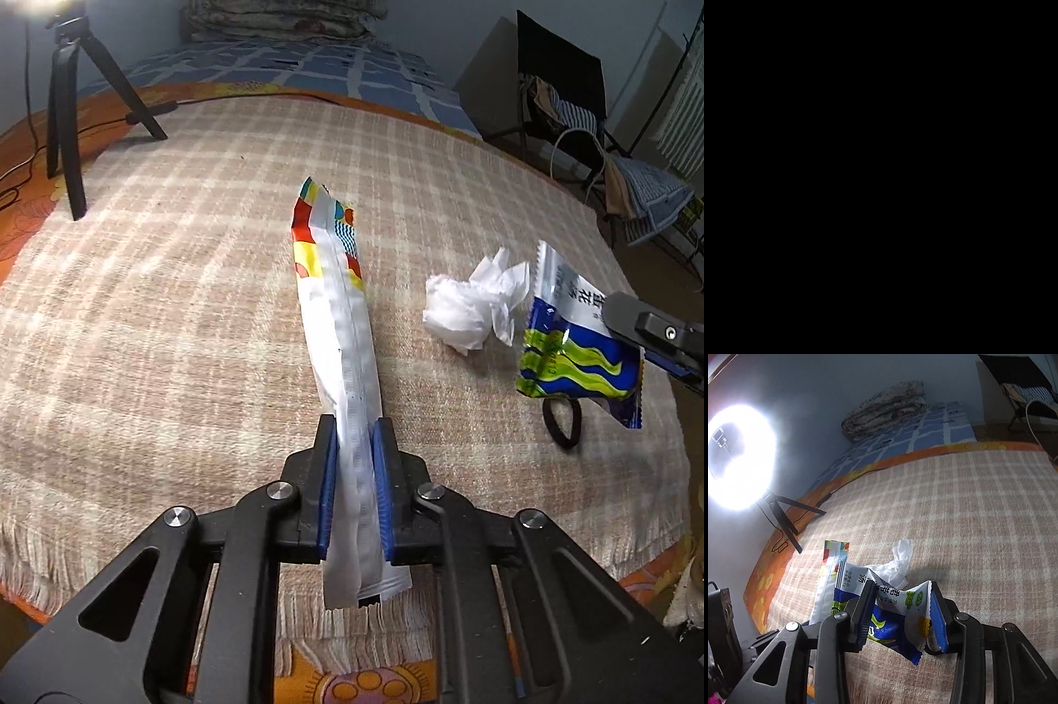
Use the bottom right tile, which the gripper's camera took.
Need depth of the point at (x=852, y=662) from the camera. Roughly is fine. Tell me briefly.
Somewhere near 0.16 meters.
In terms of depth, which comes first from the camera: the point at (x=1022, y=478) or the point at (x=950, y=451)? Answer in a sentence.
The closer one is the point at (x=1022, y=478).
Depth of the point at (x=946, y=582) from the viewer? Roughly is fine. Tell me briefly.
About 0.18 meters.
What is the distance between the point at (x=927, y=413) and the point at (x=944, y=569), measured point to point? Roughly is fine. Tell me briefly.
About 1.28 meters apart.
